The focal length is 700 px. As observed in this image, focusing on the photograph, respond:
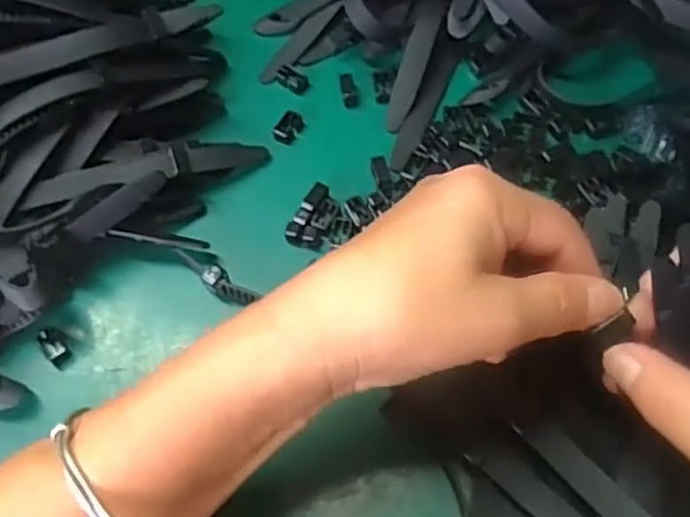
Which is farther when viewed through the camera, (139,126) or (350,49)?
(350,49)

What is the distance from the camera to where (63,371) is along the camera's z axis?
313mm

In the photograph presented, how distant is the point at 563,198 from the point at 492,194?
12.1 centimetres

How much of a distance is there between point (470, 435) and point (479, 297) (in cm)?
9.6

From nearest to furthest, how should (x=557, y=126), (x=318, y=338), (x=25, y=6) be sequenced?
(x=318, y=338) → (x=25, y=6) → (x=557, y=126)

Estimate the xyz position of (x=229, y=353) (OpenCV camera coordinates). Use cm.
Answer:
(-3.6, 3.0, 21.7)

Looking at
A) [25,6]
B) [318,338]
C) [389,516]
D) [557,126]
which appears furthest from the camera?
[557,126]

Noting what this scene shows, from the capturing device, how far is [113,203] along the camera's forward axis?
1.023 ft

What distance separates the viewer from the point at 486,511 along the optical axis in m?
0.28

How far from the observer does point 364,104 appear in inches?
14.70

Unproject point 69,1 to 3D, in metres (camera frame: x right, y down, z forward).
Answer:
(-0.128, -0.119, 0.323)

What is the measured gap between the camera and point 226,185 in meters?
0.36

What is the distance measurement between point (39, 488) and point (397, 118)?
240 mm

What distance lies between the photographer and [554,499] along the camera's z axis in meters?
0.27

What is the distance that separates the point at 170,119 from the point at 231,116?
3.2 cm

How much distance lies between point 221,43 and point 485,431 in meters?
0.26

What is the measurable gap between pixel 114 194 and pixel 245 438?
5.56 inches

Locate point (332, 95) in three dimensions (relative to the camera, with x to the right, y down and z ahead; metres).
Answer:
(-0.007, -0.089, 0.378)

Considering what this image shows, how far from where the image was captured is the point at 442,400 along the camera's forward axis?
0.29 metres

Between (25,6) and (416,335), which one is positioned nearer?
(416,335)

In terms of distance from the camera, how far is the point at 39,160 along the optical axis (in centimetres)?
32.1

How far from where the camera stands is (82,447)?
0.22 m
